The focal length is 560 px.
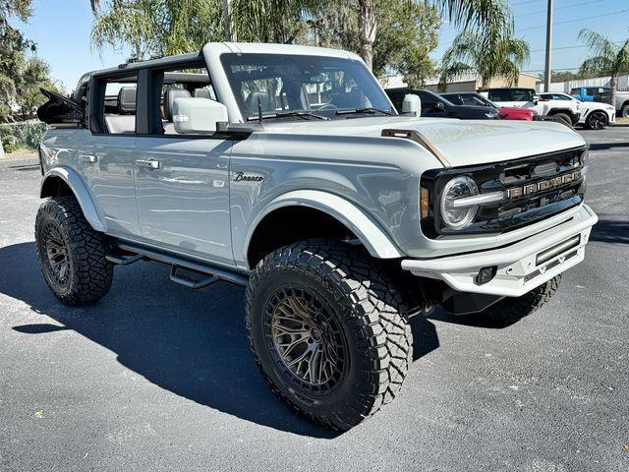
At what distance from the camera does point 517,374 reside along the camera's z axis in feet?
11.0

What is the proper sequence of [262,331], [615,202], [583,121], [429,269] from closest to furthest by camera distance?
[429,269], [262,331], [615,202], [583,121]

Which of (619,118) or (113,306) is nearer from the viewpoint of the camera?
(113,306)

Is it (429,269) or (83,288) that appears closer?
(429,269)

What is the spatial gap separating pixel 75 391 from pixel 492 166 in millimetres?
2670

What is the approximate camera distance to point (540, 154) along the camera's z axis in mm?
2832

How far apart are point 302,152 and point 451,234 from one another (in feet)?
2.87

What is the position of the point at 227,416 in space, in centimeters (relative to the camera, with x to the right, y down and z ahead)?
(-47, 97, 302)

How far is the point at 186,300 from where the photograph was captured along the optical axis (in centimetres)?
485

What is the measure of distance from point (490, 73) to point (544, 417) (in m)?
8.64

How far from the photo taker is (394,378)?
2654mm

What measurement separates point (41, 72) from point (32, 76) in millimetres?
766

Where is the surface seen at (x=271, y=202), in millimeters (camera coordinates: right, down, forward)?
(-226, -180, 2969)

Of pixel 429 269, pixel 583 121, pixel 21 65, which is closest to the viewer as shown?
pixel 429 269

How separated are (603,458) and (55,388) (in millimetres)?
2988

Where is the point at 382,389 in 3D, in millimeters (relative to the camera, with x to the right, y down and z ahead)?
(320, 721, 2627)

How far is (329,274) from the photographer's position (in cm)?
265

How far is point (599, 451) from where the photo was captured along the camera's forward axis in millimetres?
2578

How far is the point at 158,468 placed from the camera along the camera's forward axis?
260cm

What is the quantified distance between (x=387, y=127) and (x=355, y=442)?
1723 millimetres

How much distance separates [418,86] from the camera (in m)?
42.5

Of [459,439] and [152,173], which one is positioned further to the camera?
[152,173]

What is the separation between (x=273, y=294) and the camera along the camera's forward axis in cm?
293
